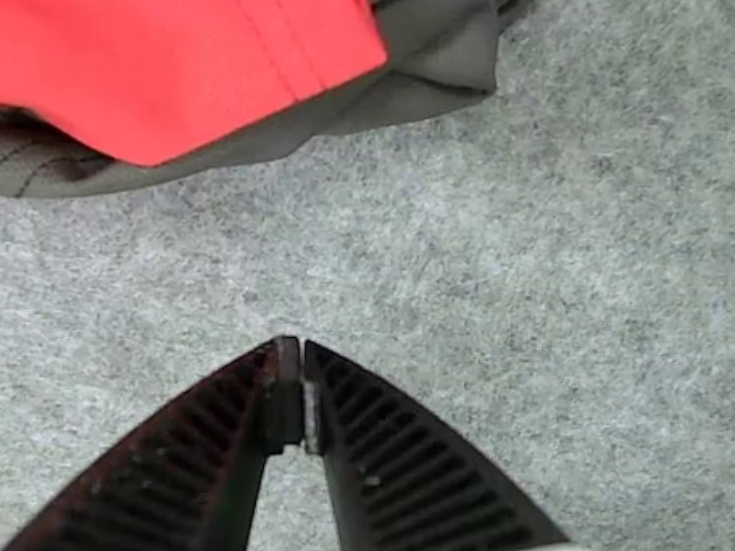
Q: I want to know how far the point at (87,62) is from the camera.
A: ~120mm
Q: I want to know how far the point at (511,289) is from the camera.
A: ~218mm
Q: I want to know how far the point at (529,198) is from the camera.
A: ~206mm
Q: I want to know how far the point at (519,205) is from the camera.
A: ~207mm
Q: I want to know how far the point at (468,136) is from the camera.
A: ~197mm
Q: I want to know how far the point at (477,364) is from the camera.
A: ~229mm
